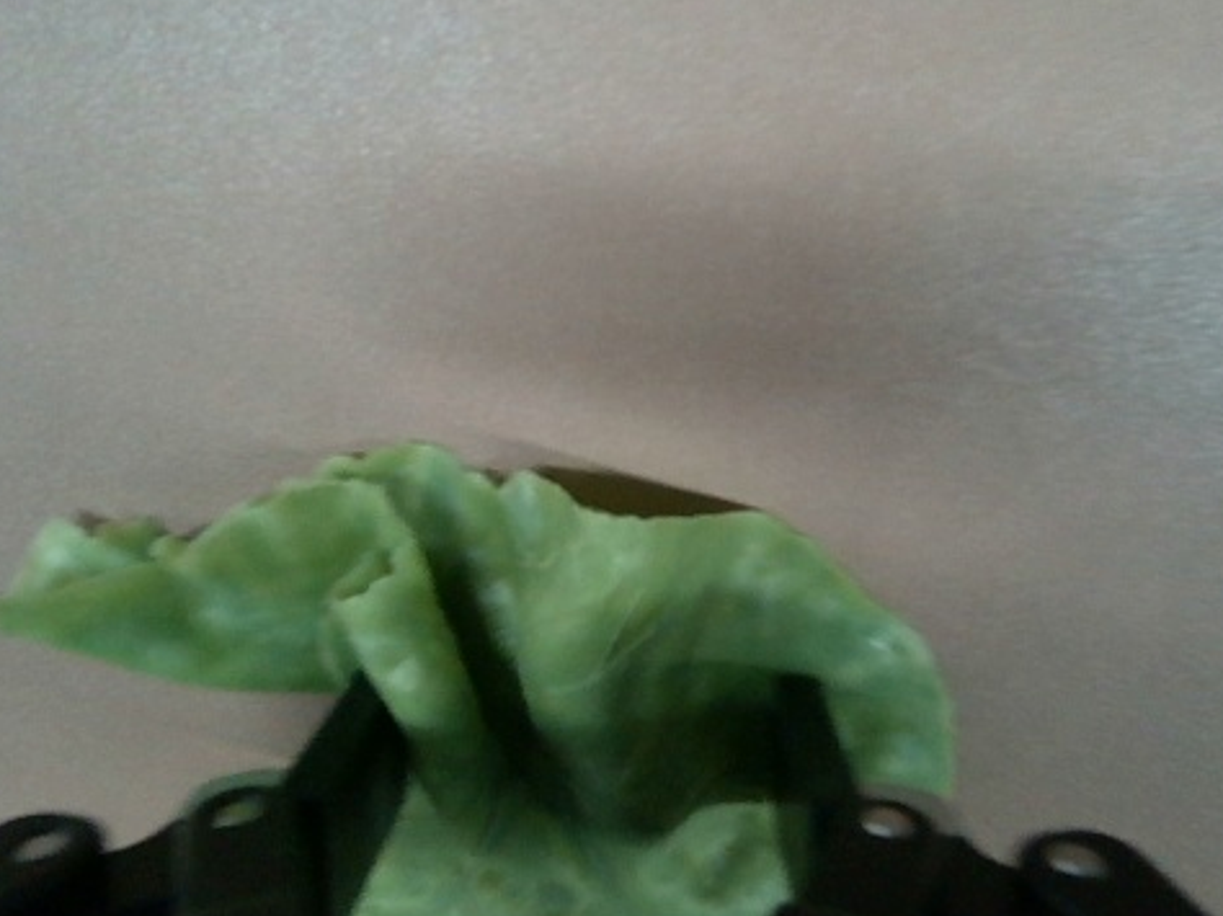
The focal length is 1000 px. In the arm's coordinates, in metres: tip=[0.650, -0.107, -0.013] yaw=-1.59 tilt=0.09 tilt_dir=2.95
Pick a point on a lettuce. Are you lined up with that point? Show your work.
Lettuce: pixel (553, 710)
Spot straight below the gripper: (587, 750)
Gap right in the picture ≈ -0.002 m
Gap up in the picture ≈ 0.023 m
Picture right, in the arm's axes = (cos(yaw), sin(yaw)) = (cos(-1.59), sin(-1.59)) = (-0.019, -1.000)
Picture up, in the arm's axes = (-sin(yaw), cos(yaw)) = (1.000, -0.019)
Move = gap right × picture right + gap up × picture up = -0.002 × (-0.019, -1.000) + 0.023 × (1.000, -0.019) = (0.023, 0.002) m
New position = tip + move = (0.650, -0.107) + (0.023, 0.002) = (0.673, -0.105) m
Length of the move = √(0.023² + 0.002²) = 0.023 m
Lined up (within 0.02 m)? 0.023 ≥ 0.02, so no
